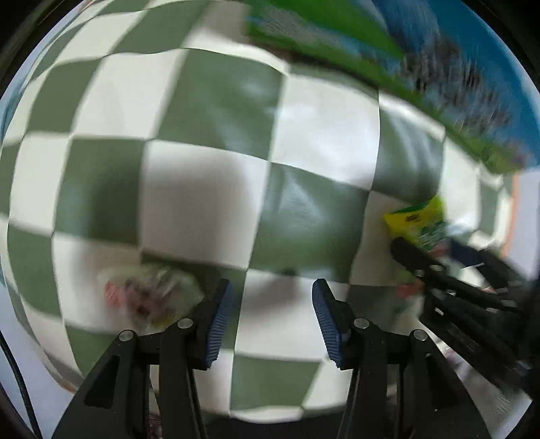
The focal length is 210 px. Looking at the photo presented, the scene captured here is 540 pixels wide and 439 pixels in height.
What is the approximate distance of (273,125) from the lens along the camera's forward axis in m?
0.12

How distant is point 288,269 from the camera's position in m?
0.13

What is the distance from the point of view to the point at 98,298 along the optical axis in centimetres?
10.1

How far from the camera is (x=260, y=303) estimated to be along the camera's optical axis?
0.13 metres

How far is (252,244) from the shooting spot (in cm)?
12.6

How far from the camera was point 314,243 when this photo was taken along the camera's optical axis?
0.13 meters

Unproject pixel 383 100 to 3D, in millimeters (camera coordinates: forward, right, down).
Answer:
(124, 92, -101)

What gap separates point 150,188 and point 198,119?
51mm

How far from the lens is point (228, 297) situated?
107 mm

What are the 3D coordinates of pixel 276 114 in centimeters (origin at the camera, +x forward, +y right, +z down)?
(11.8, 0.4, -7.1)

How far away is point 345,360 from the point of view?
6.1 cm

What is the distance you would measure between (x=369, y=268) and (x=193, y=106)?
16.8cm

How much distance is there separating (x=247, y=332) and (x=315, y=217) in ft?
0.30

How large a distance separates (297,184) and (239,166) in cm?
3.7

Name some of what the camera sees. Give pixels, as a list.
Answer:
- small white snack packet (148, 293)
